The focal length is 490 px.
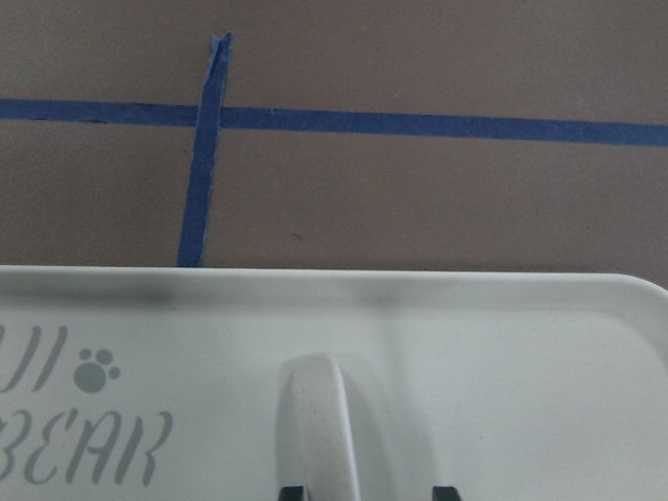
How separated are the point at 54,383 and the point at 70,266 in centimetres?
4.1

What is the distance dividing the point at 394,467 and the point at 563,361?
0.07 meters

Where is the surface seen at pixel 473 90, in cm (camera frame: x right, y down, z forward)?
(5.9, -6.9, 20.7)

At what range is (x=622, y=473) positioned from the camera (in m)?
0.16

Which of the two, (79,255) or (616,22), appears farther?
(616,22)

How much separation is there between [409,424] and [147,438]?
0.295ft

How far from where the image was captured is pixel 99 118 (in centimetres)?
20.4

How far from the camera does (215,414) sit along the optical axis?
0.17 m

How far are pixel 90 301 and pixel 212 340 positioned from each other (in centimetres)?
4.7

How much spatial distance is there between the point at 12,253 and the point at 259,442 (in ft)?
0.40

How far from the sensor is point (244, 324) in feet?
0.58

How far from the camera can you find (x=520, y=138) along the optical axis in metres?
0.20

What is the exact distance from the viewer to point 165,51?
213 mm

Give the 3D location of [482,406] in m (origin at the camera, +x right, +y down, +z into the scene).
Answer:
(0.052, 0.053, 0.169)

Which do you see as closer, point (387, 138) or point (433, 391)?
point (433, 391)

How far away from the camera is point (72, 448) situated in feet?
0.54

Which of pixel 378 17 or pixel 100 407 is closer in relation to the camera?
pixel 100 407

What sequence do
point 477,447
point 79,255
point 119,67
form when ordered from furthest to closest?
1. point 119,67
2. point 79,255
3. point 477,447

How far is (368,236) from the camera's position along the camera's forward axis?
0.619 ft

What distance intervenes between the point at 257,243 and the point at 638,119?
0.544 feet

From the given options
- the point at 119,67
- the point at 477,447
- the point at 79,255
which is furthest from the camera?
the point at 119,67

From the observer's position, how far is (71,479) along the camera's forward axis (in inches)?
6.37

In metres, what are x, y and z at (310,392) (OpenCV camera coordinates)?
(-0.008, 0.049, 0.169)
